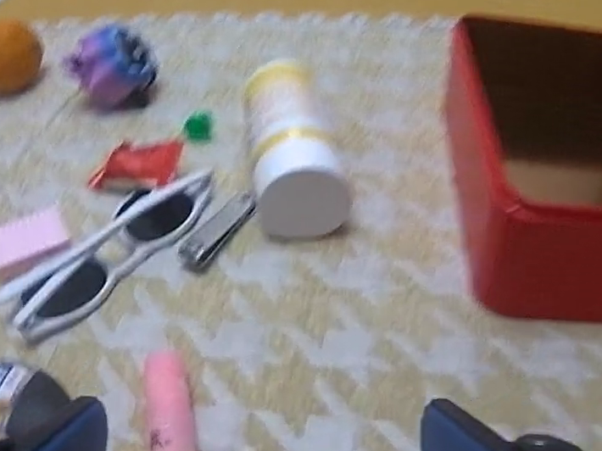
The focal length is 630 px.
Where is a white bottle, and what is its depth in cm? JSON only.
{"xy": [294, 153], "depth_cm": 28.8}
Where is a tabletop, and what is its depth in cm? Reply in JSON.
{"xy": [366, 361], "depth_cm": 25.9}
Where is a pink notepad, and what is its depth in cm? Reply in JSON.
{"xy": [27, 241], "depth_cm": 31.2}
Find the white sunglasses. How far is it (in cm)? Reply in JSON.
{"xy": [112, 255], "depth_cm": 30.9}
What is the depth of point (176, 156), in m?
0.331
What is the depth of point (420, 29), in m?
0.471
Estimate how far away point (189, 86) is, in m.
0.423
